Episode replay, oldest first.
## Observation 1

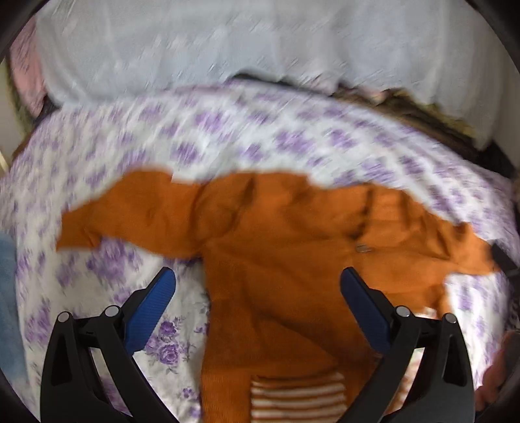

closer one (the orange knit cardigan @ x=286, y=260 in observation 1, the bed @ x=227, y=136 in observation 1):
The orange knit cardigan.
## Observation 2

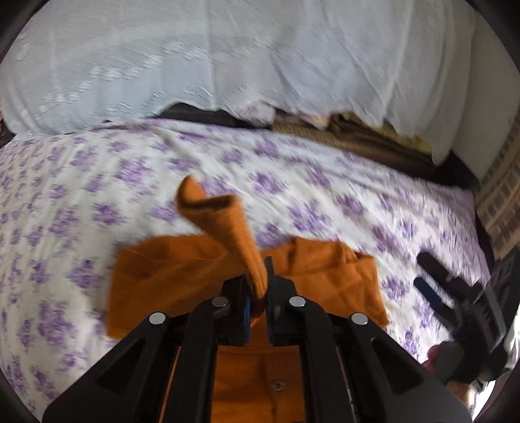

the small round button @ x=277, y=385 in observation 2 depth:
14.6 cm.
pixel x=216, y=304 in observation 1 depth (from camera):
16.4 cm.
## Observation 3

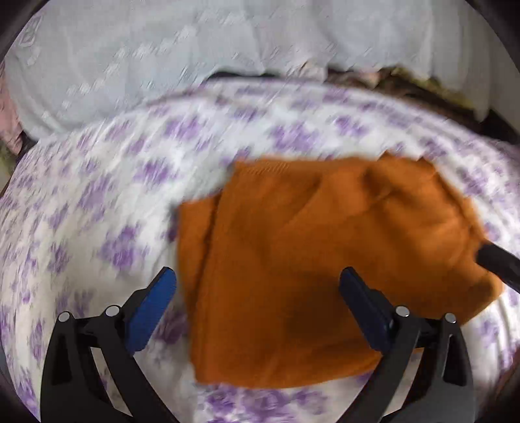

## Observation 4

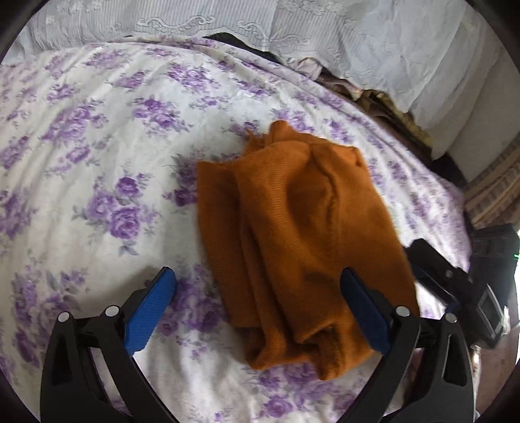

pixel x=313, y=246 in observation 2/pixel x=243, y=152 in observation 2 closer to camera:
Pixel x=313, y=246 in observation 2.
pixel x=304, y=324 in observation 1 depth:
15.4 cm.
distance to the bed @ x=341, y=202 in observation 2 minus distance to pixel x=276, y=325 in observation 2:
26.2 cm.
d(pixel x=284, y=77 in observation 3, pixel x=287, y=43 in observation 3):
9.0 cm.
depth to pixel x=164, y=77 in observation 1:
44.8 cm.
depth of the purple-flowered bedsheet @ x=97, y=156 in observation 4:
10.9 cm.
